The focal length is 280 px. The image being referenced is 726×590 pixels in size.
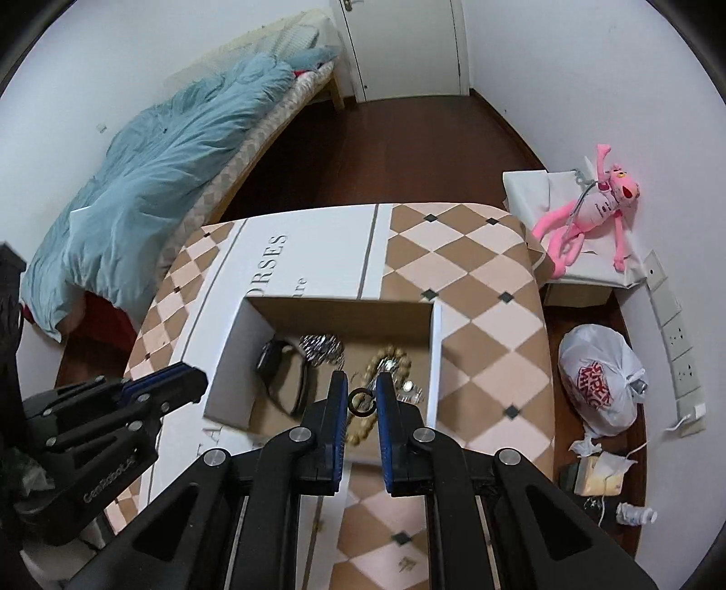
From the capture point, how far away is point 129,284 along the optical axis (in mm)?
368

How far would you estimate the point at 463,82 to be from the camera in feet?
5.149

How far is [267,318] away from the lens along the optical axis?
0.277m

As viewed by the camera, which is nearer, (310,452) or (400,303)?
(310,452)

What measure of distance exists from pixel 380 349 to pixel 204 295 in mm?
270

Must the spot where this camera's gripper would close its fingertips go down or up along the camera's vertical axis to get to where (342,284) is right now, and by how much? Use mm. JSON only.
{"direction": "up", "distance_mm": 64}

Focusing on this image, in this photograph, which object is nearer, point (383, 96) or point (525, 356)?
point (525, 356)

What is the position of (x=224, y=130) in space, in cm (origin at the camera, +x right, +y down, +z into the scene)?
(-37.0, -48.7, 58.1)

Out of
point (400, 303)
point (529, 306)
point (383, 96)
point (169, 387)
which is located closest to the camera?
point (169, 387)

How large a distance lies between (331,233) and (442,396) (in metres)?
0.252

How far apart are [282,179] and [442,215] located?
1255 mm

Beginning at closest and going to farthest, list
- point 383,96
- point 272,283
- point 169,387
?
point 169,387, point 272,283, point 383,96

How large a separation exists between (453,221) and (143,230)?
529 millimetres

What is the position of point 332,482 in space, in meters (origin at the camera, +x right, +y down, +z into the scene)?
(-0.008, 0.047, 0.065)

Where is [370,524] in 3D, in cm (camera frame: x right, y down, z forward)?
(0.8, 18.3, 18.6)

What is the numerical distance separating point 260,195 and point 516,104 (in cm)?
145.2

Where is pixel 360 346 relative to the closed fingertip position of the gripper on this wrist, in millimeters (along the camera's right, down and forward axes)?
(-2, 0, 144)

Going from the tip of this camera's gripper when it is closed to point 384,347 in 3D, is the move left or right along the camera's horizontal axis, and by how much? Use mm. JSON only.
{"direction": "right", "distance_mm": 21}

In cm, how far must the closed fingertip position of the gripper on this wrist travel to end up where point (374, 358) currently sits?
13.1

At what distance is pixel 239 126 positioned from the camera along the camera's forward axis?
63.6 centimetres

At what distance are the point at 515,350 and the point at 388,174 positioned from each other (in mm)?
1152

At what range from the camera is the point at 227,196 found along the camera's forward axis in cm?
64.4

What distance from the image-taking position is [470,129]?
1.334 meters

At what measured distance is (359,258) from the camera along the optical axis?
33.7 centimetres

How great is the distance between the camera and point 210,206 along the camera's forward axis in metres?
0.577

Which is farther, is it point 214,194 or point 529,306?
point 214,194

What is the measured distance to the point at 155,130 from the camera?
1.143 m
